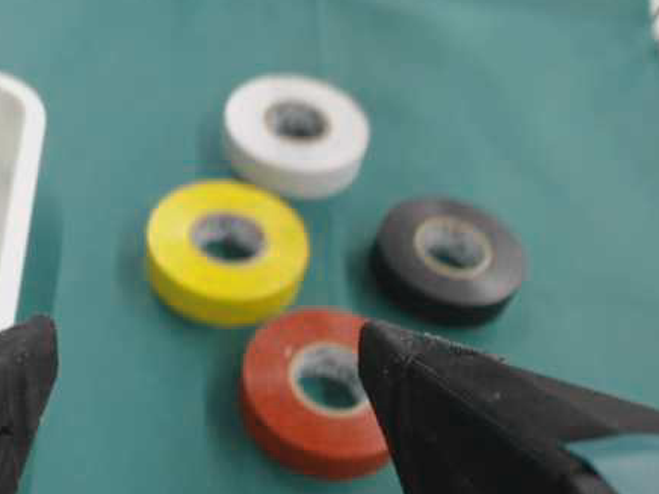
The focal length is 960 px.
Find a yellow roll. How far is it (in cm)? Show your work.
Position in the image: (225, 243)
Edges: (147, 253), (307, 253)
Size in the image = 307 − 147 = 160 px
Physical size ≈ 7.2 cm
Distance from the camera = focal length × physical size ÷ size in the image = 960 × 7.2 ÷ 160 = 43.2 cm
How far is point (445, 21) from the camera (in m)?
0.619
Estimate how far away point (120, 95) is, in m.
0.524
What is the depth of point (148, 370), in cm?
39.9
